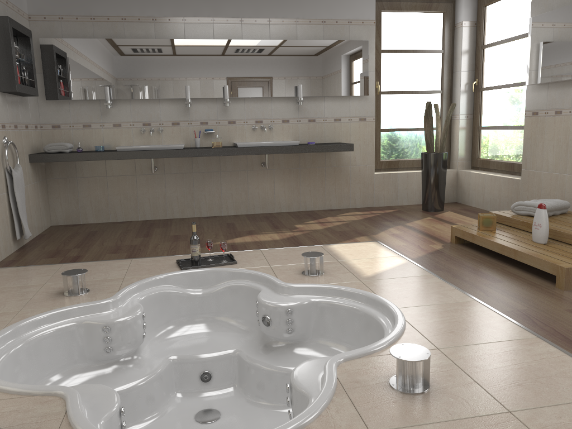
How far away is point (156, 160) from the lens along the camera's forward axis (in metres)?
5.38

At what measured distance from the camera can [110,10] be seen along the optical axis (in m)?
5.05

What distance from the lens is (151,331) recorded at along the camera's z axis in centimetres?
318

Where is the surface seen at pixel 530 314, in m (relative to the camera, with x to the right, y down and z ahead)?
(1.25, 0.51, 2.53)

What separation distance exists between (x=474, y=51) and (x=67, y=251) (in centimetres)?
495

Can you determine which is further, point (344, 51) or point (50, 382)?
point (344, 51)

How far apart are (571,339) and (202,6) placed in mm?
4597

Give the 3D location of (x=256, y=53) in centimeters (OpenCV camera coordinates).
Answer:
(-31, -172, 531)

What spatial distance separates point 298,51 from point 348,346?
3.57 metres

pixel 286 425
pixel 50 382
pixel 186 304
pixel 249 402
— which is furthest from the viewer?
pixel 186 304

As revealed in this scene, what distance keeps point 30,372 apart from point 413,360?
75.8 inches

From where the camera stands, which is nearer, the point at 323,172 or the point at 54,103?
the point at 54,103

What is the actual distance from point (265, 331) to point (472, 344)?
4.08 ft

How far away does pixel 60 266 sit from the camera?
144 inches

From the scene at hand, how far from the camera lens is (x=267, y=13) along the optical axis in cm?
535

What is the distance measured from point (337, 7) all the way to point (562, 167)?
2878mm

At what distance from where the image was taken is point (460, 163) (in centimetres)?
607

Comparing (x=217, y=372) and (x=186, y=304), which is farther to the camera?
(x=186, y=304)

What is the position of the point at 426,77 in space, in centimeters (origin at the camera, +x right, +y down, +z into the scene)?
(170, -166, 601)

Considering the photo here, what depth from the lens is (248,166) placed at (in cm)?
558

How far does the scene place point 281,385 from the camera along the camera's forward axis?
286cm

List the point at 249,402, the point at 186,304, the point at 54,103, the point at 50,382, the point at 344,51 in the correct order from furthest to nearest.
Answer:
1. the point at 344,51
2. the point at 54,103
3. the point at 186,304
4. the point at 249,402
5. the point at 50,382

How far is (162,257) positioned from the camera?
3836mm
